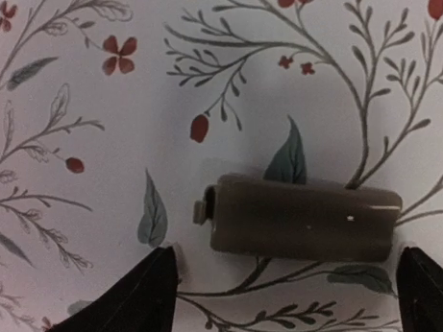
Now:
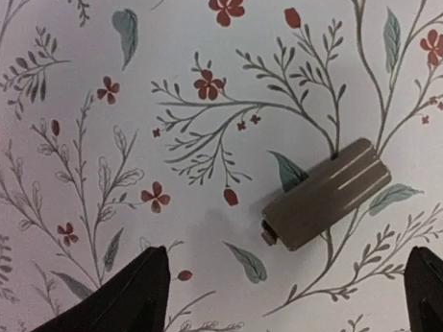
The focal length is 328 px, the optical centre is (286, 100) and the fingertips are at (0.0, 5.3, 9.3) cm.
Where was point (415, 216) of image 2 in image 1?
[366, 315]
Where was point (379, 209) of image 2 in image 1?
[341, 280]
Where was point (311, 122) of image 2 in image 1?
[363, 127]
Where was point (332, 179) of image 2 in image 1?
[325, 209]
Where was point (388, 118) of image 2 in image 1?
[437, 195]
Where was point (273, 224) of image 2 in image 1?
[220, 201]
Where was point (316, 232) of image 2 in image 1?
[256, 250]
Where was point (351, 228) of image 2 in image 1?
[294, 275]
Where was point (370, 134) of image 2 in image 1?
[407, 196]
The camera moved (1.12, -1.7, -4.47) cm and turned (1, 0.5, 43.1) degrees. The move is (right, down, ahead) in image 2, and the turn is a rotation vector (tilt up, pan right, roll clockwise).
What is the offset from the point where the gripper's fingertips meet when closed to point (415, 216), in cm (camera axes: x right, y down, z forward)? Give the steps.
Match in image 1: (366, 315)
Lens distortion: too large to triangulate
Depth by eye ≈ 14.0 cm
Right of the camera ≈ 6.1 cm
Down from the camera ≈ 5.4 cm
Offset = (right, down, depth) − fingertips = (6.1, 5.4, 14.0) − (0.0, 5.3, 9.3) = (6.1, 0.1, 4.7) cm
Between the fingers? no
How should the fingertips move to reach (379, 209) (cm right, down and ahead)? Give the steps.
Match in image 1: (341, 280)
Lens distortion: too large to triangulate
Depth by eye ≈ 14.0 cm
Right of the camera ≈ 4.2 cm
Down from the camera ≈ 5.0 cm
Offset = (right, down, depth) − fingertips = (4.2, 5.0, 14.0) − (0.0, 5.3, 9.3) = (4.2, -0.3, 4.7) cm
Between the fingers? no
